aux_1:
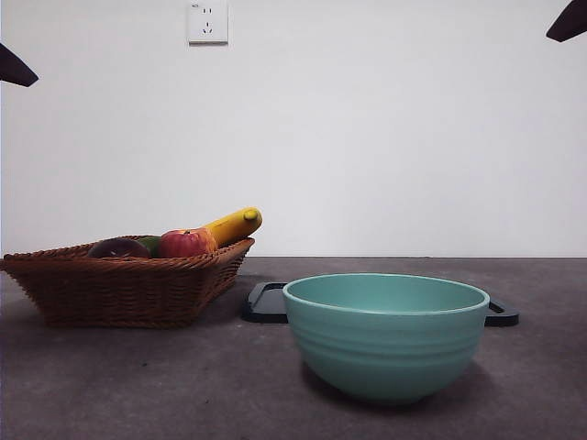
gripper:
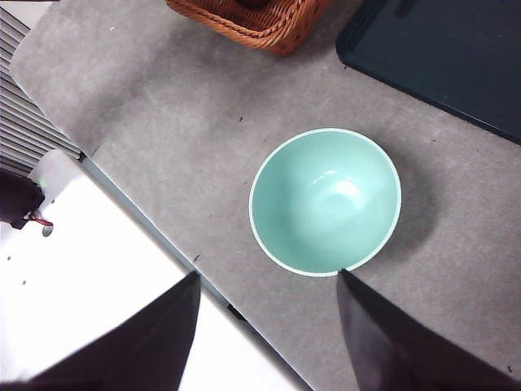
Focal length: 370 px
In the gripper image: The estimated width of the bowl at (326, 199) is 11.4 centimetres.
